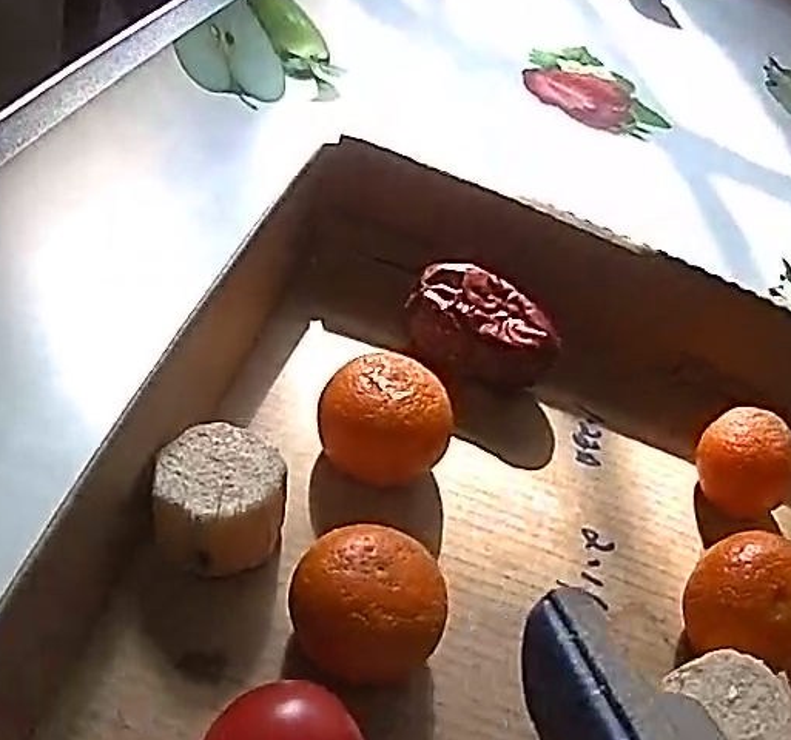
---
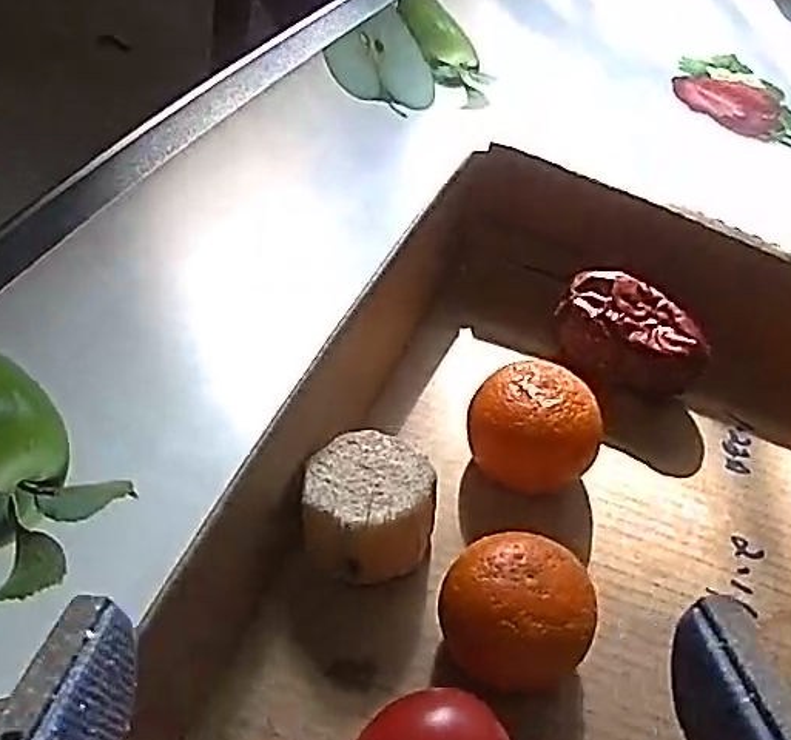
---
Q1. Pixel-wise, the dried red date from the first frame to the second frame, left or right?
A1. right

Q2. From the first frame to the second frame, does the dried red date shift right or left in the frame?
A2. right

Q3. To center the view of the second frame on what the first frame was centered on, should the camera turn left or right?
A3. right

